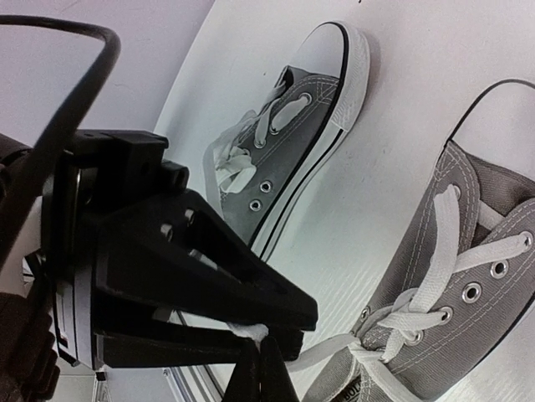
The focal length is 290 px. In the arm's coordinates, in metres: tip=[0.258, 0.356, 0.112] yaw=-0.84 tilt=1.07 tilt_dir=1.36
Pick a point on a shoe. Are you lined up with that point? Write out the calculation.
Shoe: at (261, 163)
Where the gripper would land if lowered vertically: (339, 330)
Gap right in the picture ≈ -0.072 m
Gap up in the picture ≈ 0.119 m
Picture right, in the arm's axes = (cos(yaw), sin(yaw)) = (cos(-0.84), sin(-0.84)) = (0.667, -0.745)
Picture up, in the arm's axes = (-sin(yaw), cos(yaw)) = (0.745, 0.667)
Move = gap right * picture right + gap up * picture up = -0.072 * (0.667, -0.745) + 0.119 * (0.745, 0.667) = (0.041, 0.133) m
New position = tip + move = (0.258, 0.356) + (0.041, 0.133) = (0.299, 0.489) m
Distance to move = sqrt(0.041^2 + 0.133^2) = 0.139 m
Lined up (within 0.02 m)? 0.139 >= 0.02, so no
